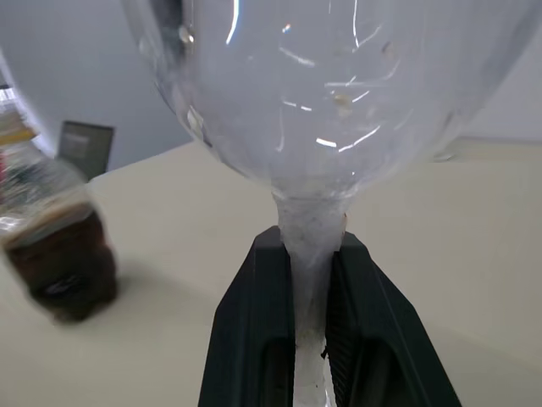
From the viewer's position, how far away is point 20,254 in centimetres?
23.3

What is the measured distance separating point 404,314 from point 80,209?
0.844 feet

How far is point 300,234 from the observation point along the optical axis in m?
0.073

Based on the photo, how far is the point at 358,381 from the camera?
64 mm

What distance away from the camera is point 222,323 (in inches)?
2.45

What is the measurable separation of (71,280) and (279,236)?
243mm

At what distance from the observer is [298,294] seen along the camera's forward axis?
0.077 metres

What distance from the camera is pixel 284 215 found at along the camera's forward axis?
2.86 inches

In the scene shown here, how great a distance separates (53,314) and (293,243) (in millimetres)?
282

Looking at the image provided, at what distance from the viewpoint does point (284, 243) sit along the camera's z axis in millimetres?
76

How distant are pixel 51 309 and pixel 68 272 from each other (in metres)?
0.038

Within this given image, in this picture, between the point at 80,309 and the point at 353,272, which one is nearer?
the point at 353,272

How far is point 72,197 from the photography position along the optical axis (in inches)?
9.98

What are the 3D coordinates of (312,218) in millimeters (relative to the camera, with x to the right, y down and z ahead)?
(10, 3, 71)

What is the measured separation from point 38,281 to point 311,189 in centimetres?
26.2

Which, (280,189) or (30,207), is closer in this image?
(280,189)

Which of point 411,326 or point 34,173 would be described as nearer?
point 411,326

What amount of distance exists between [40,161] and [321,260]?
0.255 metres

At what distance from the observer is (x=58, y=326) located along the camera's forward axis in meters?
0.283

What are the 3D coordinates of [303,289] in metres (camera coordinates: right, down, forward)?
(0.008, 0.020, 0.077)

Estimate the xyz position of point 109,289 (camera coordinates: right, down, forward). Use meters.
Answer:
(-0.138, 0.075, 0.289)
